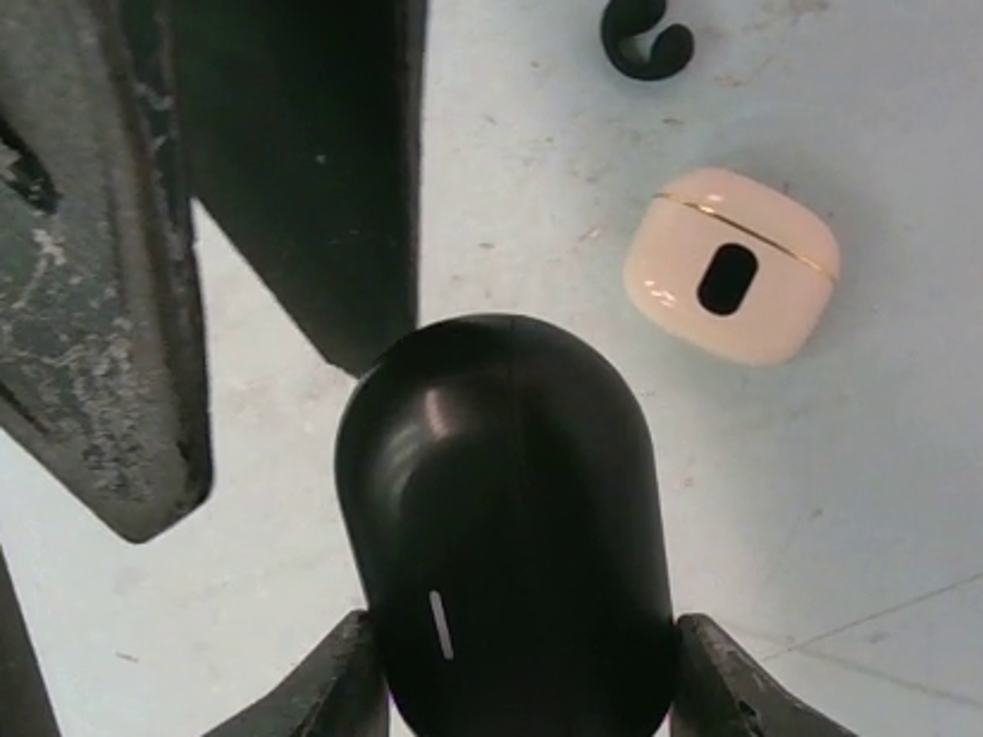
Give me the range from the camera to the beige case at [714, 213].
26.5 cm

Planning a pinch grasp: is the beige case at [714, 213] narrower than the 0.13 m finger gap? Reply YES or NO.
YES

